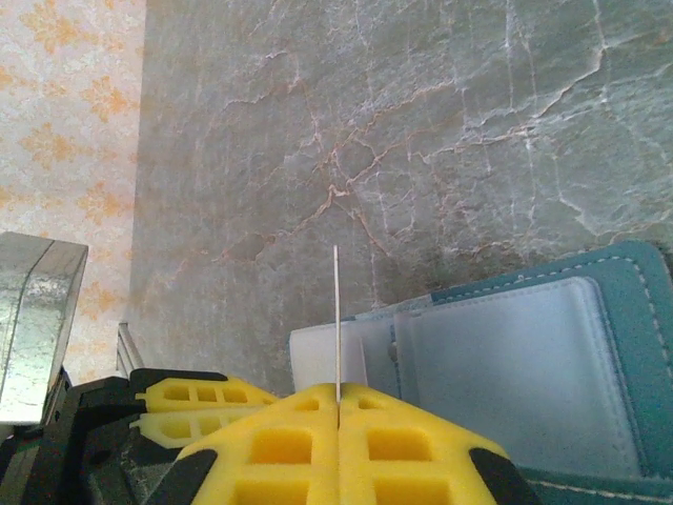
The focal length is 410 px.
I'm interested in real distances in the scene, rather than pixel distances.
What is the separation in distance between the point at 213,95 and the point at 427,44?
0.206 meters

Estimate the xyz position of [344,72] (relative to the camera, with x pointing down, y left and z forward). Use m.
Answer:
(-0.073, -0.002, 0.169)

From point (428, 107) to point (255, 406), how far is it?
12.9 cm

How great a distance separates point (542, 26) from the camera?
0.336ft

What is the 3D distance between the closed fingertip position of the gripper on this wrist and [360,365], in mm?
57

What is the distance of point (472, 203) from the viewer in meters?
0.119

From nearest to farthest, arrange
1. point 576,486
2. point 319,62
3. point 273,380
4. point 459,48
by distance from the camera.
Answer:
point 576,486 < point 459,48 < point 319,62 < point 273,380

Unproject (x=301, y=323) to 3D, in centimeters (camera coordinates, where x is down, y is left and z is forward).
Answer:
(3.5, 1.9, 19.5)

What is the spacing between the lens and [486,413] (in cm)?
10.7

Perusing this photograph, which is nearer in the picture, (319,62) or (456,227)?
(456,227)

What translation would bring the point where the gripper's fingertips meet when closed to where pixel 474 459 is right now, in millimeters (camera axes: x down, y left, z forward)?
(-4, -20, -32)

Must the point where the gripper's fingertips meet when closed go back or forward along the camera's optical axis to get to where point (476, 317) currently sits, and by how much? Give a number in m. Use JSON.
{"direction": "forward", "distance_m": 0.018}

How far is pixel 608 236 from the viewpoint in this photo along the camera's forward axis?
0.090 metres

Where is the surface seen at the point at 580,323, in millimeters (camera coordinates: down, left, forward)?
(16, -52, 88)

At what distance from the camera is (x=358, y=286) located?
0.526ft

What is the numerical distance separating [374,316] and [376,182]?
0.049 metres

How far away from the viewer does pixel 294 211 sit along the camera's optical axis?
7.89 inches

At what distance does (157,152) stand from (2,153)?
225mm

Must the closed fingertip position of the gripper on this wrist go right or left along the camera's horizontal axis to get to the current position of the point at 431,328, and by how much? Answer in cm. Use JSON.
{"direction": "right", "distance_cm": 2.7}

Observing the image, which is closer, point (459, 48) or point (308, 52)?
point (459, 48)

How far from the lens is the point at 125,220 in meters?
0.588

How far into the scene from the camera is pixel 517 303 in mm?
101

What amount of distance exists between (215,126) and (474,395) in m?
0.255

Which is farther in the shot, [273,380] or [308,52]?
[273,380]

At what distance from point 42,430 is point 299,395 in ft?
0.358

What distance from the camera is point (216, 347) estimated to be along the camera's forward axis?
28.6cm

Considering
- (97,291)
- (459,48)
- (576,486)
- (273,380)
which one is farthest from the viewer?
(97,291)
